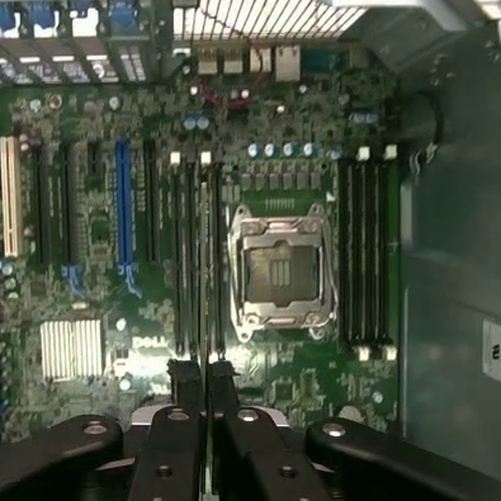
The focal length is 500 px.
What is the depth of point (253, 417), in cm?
10.9
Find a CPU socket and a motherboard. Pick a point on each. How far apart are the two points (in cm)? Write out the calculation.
CPU socket: at (282, 287), depth ≈ 38.0 cm
Motherboard: at (203, 214), depth ≈ 37.8 cm
Difference in the image plane ≈ 8.1 cm
Depth difference = 38.0 - 37.8 = 0.2 cm
Straight-line distance = √(difference in the image plane² + depth difference²) = √(8.1² + 0.2²) = 8.1 cm
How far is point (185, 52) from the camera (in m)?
0.347
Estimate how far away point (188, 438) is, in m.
0.098
